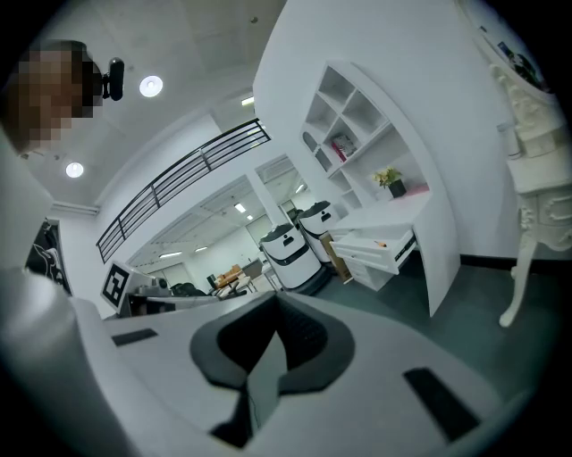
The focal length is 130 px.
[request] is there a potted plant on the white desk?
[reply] yes, there is.
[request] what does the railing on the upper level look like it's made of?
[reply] it looks like it's made of dark metal.
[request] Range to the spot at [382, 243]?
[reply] 0.75 meters
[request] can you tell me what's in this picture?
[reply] it's a wide fisheye view of a bright indoor room with a white desk and shelves, an ornate vanity table, some white and black robot-like machines, an upper-level railing, and a person partly in view at the left, with a gripper in the foreground.
